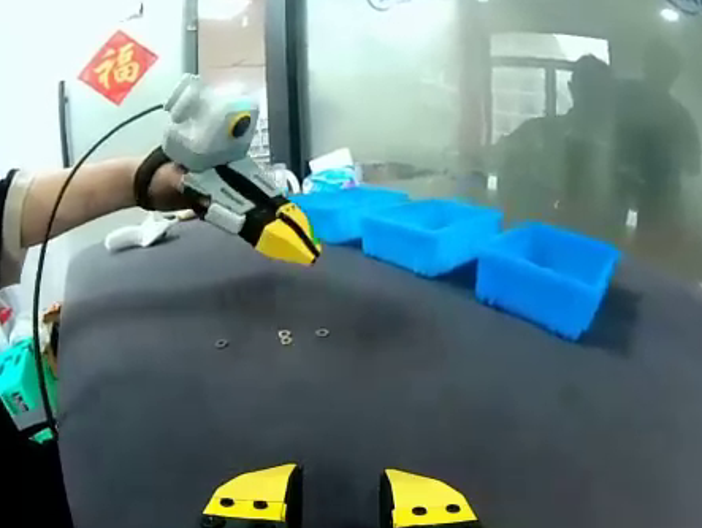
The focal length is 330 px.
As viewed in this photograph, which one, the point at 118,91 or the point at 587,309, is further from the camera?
the point at 118,91

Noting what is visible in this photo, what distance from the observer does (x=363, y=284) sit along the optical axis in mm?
333

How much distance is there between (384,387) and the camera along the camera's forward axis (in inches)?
7.53

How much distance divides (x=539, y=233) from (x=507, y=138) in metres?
0.277

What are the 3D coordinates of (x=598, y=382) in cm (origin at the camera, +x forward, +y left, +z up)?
(17.8, -17.6, -7.6)

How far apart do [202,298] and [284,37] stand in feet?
2.923

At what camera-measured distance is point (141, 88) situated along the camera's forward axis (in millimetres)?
1321

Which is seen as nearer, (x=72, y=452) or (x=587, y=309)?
(x=72, y=452)

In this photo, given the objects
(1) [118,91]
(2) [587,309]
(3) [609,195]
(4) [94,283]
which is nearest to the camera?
(2) [587,309]

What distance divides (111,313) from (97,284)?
12.4cm

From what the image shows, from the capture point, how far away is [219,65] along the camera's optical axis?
1516 millimetres

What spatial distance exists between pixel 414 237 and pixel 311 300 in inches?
4.85

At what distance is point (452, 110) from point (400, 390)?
0.600 metres

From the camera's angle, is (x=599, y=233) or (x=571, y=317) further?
(x=599, y=233)

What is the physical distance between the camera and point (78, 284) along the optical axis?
0.374 meters

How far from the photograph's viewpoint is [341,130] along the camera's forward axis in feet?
2.796

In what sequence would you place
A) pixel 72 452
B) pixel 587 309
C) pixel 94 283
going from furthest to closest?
pixel 94 283 > pixel 587 309 > pixel 72 452

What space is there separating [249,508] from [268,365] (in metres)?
0.151

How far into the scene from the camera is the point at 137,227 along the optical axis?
517 mm

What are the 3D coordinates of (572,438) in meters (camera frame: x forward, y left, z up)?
(0.138, -0.127, -0.092)

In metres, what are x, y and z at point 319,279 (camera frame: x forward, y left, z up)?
(0.345, 0.033, -0.016)

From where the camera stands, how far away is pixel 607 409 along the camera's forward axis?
0.501 feet

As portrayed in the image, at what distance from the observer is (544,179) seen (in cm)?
51.7
